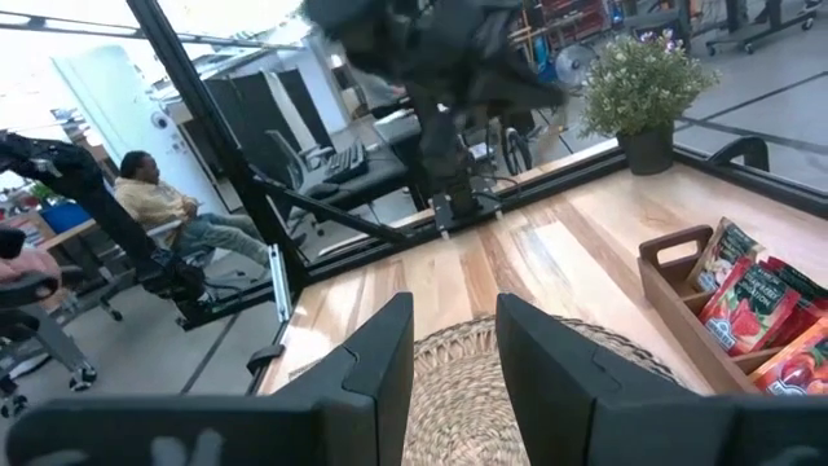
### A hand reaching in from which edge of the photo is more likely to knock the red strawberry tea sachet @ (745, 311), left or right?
right

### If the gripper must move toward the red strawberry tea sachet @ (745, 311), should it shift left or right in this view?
right

